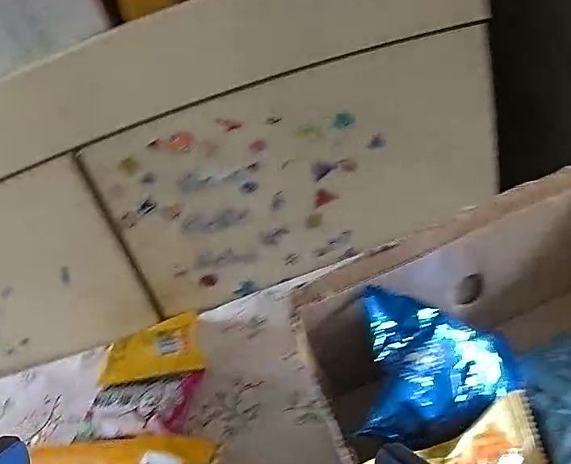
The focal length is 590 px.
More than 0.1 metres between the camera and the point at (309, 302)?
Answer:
yes
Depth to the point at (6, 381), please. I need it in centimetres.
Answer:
41.8 centimetres
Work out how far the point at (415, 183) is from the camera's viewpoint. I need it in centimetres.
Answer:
40.4 centimetres
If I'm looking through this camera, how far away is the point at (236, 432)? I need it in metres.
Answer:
0.329 metres
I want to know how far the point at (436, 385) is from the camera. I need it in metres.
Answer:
0.234 metres
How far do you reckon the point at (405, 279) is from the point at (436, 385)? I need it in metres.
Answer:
0.066 metres
